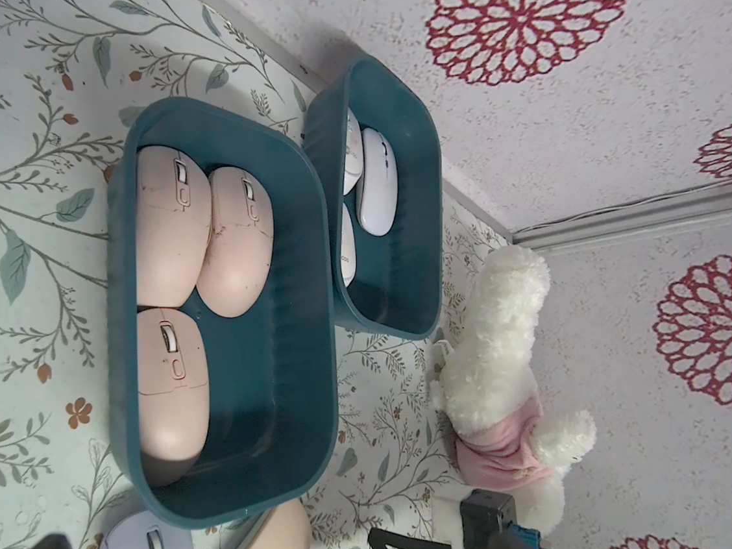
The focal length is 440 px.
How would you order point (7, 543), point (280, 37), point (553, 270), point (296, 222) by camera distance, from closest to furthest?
point (7, 543)
point (296, 222)
point (280, 37)
point (553, 270)

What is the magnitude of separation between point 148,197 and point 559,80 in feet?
1.545

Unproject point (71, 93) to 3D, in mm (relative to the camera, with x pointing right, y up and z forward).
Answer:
(-197, 114, 269)

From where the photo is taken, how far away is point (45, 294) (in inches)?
9.28

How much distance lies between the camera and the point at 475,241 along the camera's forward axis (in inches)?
28.07

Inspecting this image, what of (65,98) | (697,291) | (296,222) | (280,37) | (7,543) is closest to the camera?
(7,543)

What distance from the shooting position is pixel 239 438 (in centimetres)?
32.6

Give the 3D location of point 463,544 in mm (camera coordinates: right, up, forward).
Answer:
(60, -163, 282)

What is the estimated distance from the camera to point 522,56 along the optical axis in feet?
1.675

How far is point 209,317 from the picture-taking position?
12.79 inches

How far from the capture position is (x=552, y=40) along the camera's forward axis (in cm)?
49.5

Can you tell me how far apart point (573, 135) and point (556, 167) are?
0.065 metres

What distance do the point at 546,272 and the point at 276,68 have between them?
34.4cm

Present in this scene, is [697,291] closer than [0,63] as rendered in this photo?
No

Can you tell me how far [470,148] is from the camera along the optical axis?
0.648 meters

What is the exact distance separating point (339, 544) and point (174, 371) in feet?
0.786

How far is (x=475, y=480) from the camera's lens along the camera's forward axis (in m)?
0.539

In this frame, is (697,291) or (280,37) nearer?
(280,37)

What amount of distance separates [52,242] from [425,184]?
383 mm

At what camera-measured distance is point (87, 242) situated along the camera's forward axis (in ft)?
0.857

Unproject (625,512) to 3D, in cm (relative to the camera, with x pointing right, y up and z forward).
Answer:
(37.4, -33.4, 70.3)

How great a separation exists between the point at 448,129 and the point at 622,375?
1.536 feet
